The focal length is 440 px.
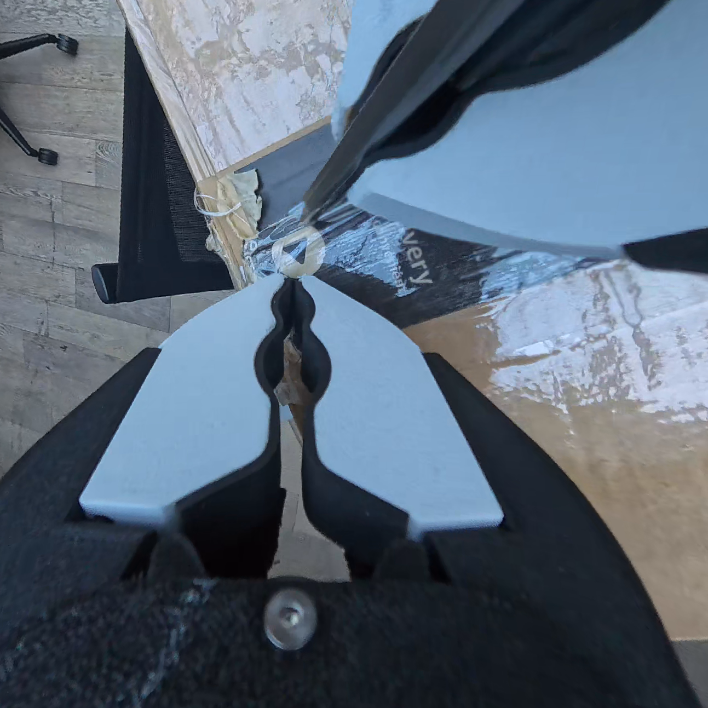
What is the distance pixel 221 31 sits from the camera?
0.396 ft

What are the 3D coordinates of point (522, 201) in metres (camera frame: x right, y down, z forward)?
(0.022, -0.021, 0.061)

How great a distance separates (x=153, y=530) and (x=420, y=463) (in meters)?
0.042

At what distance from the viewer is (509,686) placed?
50mm

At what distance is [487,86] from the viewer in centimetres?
5.7

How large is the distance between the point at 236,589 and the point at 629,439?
125mm

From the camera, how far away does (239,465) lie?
7.0 centimetres

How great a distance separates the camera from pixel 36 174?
59.24 inches

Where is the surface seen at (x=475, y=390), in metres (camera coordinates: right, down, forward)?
(0.022, 0.006, 0.091)

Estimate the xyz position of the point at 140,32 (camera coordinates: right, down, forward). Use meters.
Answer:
(-0.069, -0.104, 0.125)

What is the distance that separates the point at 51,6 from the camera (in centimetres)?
129.4

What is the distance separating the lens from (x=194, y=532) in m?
0.064

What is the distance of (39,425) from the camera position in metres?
1.904

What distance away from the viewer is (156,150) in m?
0.400

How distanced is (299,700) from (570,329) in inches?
4.59

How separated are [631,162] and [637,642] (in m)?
0.055
